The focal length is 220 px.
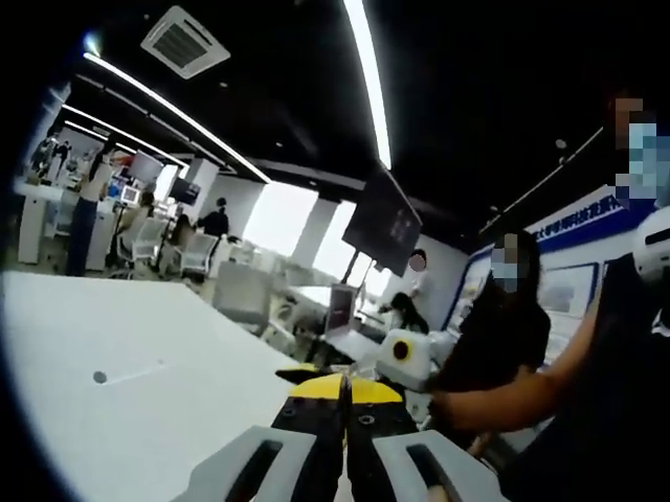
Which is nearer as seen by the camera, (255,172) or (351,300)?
(351,300)

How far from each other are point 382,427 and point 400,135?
114.53 inches

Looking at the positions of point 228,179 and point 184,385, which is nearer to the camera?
point 184,385

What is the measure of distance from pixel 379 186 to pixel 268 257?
440.5cm

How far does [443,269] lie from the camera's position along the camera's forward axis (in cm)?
443.8

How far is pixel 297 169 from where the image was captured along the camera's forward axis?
4.315 meters

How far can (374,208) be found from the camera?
853mm

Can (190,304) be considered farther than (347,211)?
No

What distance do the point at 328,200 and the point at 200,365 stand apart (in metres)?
5.107

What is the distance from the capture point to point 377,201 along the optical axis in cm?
85.4

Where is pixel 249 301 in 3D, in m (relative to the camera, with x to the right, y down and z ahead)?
(-0.689, 0.212, 1.468)

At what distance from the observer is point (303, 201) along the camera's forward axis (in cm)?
523.2

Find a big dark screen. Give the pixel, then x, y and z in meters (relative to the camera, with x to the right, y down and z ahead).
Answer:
[384,223], at (0.167, -0.213, 0.945)

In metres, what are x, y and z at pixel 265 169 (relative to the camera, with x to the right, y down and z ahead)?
(-1.998, -2.517, 4.799)

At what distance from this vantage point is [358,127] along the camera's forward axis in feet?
8.262

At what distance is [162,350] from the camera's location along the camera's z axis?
0.457m

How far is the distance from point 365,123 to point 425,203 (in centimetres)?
199.9

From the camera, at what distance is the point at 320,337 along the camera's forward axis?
0.918 metres
